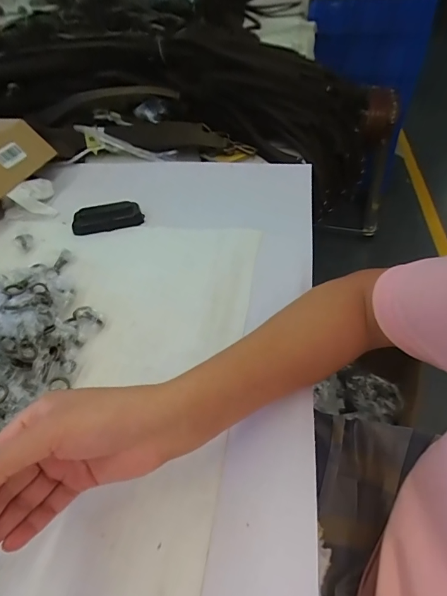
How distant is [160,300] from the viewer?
479 mm

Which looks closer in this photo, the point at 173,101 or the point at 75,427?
the point at 75,427

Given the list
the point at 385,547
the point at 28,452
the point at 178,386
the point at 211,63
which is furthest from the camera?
the point at 211,63

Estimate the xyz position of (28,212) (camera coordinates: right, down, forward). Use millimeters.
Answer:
(-319, -140, 616)

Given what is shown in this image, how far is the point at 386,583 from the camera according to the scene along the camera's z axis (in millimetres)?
301

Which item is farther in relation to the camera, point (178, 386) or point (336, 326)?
point (336, 326)

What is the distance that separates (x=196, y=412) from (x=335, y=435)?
24.7 cm

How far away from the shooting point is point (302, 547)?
29.8 centimetres

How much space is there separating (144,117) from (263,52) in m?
0.273

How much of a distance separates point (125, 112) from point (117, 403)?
67.6 centimetres

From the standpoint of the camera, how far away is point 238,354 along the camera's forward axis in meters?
0.315

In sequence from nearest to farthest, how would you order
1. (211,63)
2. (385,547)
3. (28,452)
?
1. (28,452)
2. (385,547)
3. (211,63)

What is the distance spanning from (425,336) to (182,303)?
27.2 centimetres

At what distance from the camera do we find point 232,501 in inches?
12.18

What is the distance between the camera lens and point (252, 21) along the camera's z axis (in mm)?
1804

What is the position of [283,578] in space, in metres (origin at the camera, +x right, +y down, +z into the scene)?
(0.046, 0.213, 0.286)

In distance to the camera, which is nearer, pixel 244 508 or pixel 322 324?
pixel 244 508

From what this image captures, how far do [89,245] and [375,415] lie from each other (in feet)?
2.549

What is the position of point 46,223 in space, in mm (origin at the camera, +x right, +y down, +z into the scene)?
(-284, -120, 604)

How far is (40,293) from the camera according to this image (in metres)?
0.449

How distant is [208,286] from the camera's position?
0.480 m

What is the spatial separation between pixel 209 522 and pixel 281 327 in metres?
0.169

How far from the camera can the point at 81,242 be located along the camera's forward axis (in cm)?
55.3
